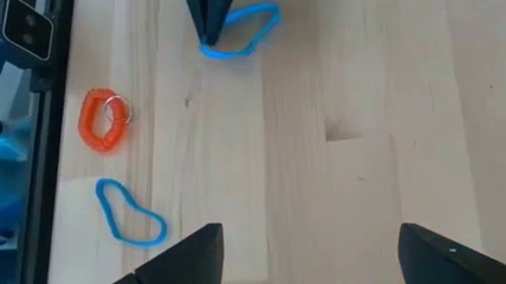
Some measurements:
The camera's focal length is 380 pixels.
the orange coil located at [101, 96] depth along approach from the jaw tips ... 0.235 metres
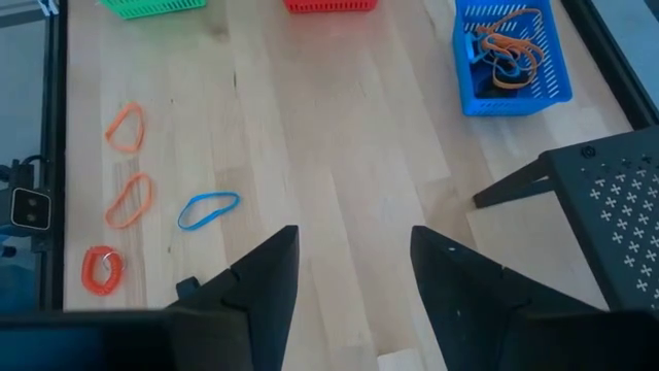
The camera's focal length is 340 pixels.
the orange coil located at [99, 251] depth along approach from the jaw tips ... 0.234 metres
